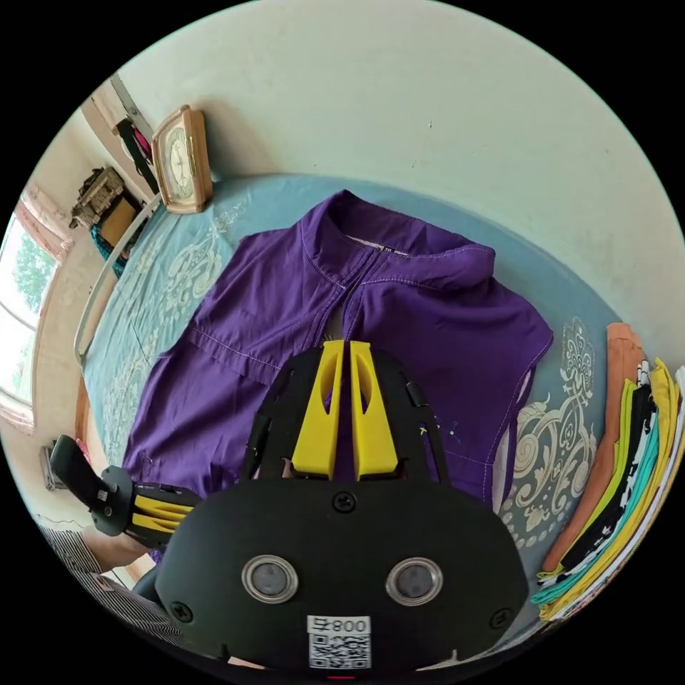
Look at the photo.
**What's the range from the camera to point <173, 416>? [centimetres]**
20.3 cm.

**How much distance separates the camera from point <444, 395>? [centimetres]**
15.9 cm.

**How far away from the viewer does point <459, 238> sit? [centimetres]**
17.3 cm.

